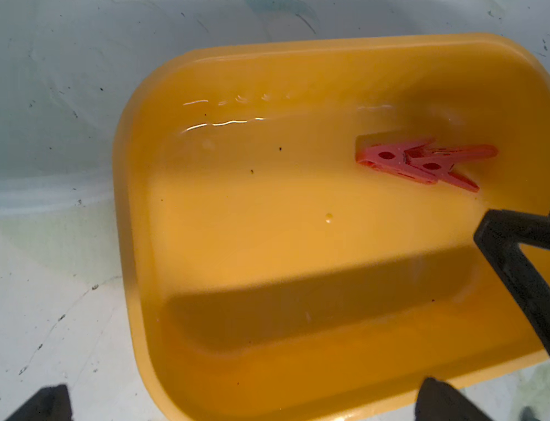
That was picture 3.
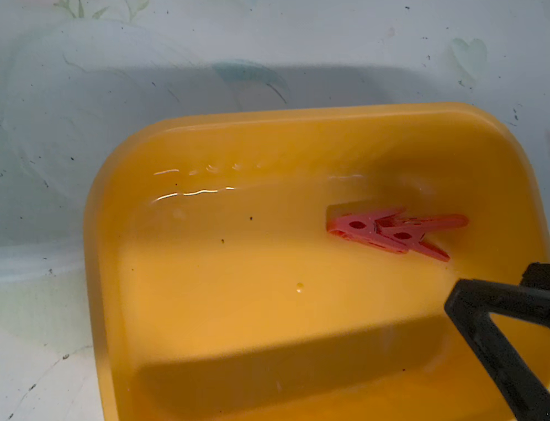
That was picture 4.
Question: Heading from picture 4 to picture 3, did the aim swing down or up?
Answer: down

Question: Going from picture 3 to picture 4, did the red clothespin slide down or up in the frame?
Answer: down

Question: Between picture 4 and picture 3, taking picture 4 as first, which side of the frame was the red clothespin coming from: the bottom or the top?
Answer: the bottom

